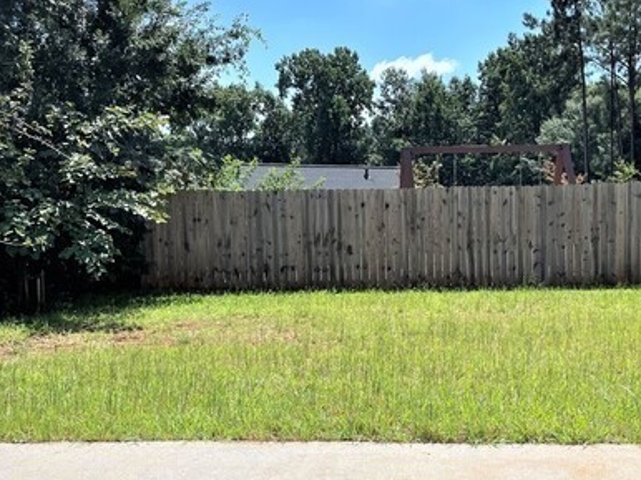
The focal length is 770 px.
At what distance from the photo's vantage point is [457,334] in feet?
25.0

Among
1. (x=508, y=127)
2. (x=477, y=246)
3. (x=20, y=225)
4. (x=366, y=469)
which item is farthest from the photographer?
(x=508, y=127)

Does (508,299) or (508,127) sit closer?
(508,299)

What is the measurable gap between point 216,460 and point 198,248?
8635 millimetres

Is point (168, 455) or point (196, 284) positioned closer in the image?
point (168, 455)

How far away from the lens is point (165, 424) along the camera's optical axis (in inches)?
195

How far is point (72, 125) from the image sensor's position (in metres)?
10.8

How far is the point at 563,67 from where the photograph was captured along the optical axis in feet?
143

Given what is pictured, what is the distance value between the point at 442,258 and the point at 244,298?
321 cm

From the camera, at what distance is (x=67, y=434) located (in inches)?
193

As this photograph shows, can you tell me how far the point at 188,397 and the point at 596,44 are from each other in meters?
40.4

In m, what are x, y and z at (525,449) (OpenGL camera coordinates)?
(1.18, -1.20, -4.25)

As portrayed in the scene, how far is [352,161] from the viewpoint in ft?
212

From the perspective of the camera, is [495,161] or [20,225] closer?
[20,225]

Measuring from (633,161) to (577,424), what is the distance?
39.6 meters

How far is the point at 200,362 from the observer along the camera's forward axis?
6737 millimetres

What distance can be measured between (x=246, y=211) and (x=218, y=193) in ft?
1.84

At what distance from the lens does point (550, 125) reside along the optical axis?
1776 inches

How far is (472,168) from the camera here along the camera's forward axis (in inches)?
2282

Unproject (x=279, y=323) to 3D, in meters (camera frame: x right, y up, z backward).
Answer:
(-0.47, -0.98, -9.06)

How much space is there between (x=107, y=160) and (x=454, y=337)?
593 cm

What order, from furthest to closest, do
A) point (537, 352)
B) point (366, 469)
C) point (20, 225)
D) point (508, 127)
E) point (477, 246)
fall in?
1. point (508, 127)
2. point (477, 246)
3. point (20, 225)
4. point (537, 352)
5. point (366, 469)

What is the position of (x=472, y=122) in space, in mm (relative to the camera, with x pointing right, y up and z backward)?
(12456, 9629, -62482)
